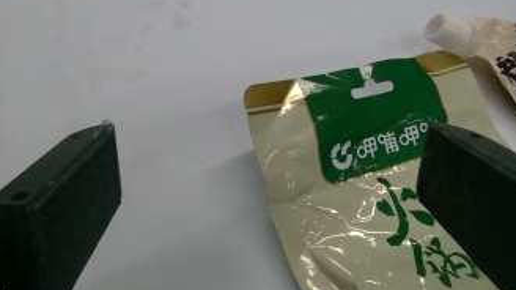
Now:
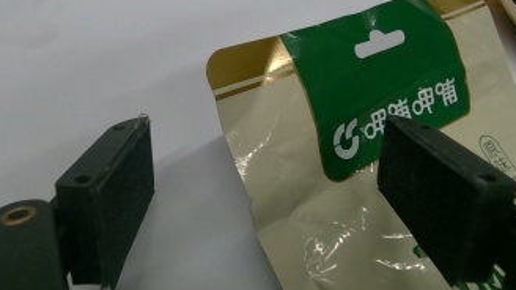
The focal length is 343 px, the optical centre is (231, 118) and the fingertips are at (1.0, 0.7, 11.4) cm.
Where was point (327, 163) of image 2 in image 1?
[325, 170]
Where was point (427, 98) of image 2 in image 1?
[412, 133]
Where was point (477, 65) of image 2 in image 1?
[459, 112]
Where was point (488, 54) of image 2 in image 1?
[470, 104]
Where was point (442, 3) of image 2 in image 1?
[430, 64]
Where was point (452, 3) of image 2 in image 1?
[438, 64]
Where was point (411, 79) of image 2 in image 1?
[399, 118]
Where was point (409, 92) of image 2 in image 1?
[397, 127]
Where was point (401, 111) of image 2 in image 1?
[389, 140]
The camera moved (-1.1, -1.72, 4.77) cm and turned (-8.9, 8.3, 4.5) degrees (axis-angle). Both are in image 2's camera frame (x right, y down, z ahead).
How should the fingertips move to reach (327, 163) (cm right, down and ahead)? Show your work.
In image 1: (325, 170)
Lens distortion: small
With the camera's turn undone = (325, 170) rotated by (8.9, -8.3, -4.5) degrees = (274, 110)
Shift in x = 274 - 327 = -53 px
Pixels from centre = 274 - 231 = 43 px
Depth = (focal length · move right - pixels from centre · move ahead) / shift = (343 · (-1.1) - 43 · 4.77) / (-53) = (-377.3 - 205.11) / (-53) = -582.41 / (-53) = 11.0 cm
Right of the camera = (x - centre x) · depth / focal length = (327 - 231) · 11.0 / 343 = 3.1 cm
Down from the camera = (y - centre y) · depth / focal length = (163 - 118) · 11.0 / 343 = 1.4 cm
From the fingertips = (right, down, depth) - fingertips = (3.1, 1.4, 11.0) - (1.0, 0.7, 11.4) = (2.1, 0.7, -0.4) cm
Between the fingers? maybe
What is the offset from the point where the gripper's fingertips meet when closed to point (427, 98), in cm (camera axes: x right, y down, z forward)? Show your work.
In image 1: (412, 133)
Lens distortion: small
With the camera's turn undone = (412, 133) rotated by (8.9, -8.3, -4.5) degrees = (352, 69)
Shift in x = 352 - 427 = -75 px
Pixels from centre = 352 - 231 = 121 px
Depth = (focal length · move right - pixels from centre · move ahead) / shift = (343 · (-1.1) - 121 · 4.77) / (-75) = (-377.3 - 577.17) / (-75) = -954.47 / (-75) = 12.7 cm
Right of the camera = (x - centre x) · depth / focal length = (427 - 231) · 12.7 / 343 = 7.3 cm
Down from the camera = (y - centre y) · depth / focal length = (98 - 118) · 12.7 / 343 = -0.7 cm
From the fingertips = (right, down, depth) - fingertips = (7.3, -0.7, 12.7) - (1.0, 0.7, 11.4) = (6.3, -1.4, 1.3) cm
Between the fingers? no
